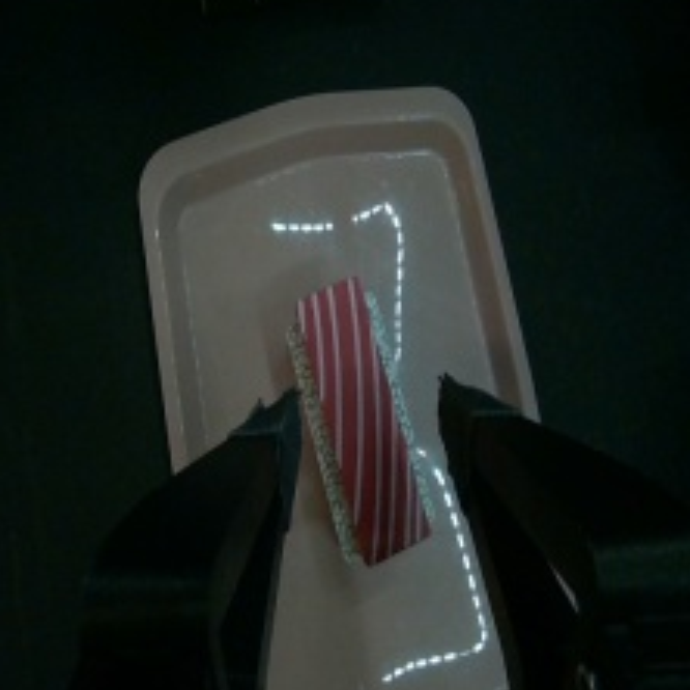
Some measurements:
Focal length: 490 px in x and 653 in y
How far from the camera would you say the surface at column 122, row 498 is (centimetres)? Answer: 19.2 cm.
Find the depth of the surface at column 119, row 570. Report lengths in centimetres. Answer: 7.2 cm.
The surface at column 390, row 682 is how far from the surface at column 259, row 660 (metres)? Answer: 0.112 m.
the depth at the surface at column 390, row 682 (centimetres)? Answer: 19.4 cm.
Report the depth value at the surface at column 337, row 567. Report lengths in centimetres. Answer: 19.7 cm.
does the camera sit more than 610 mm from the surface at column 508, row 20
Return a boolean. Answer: False
